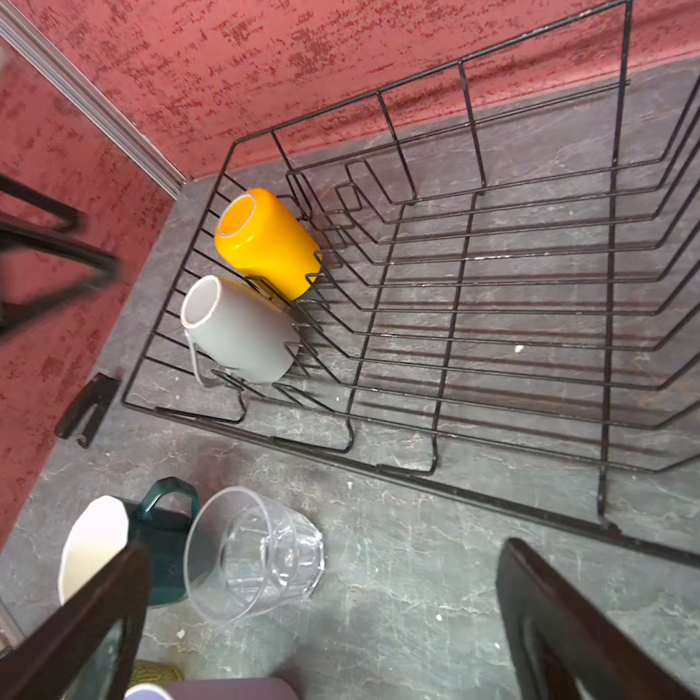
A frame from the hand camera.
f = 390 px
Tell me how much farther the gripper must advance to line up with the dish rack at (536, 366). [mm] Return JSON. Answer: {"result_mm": 214}
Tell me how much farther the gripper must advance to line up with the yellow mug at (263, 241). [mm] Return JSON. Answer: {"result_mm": 328}
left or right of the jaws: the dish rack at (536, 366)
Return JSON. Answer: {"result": "right"}
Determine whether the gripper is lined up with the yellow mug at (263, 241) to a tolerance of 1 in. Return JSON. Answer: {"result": false}
